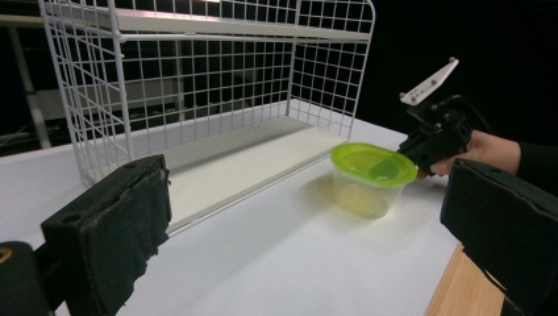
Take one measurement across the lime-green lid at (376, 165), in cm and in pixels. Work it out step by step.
Real size: about 10.7 cm
Endpoints: (332, 151), (413, 178)
Size in pixels = sqrt((413 - 332)^2 + (178 - 151)^2) = 85 px
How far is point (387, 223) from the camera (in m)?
0.349
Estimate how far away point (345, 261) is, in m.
0.285
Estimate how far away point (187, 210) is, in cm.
31.0
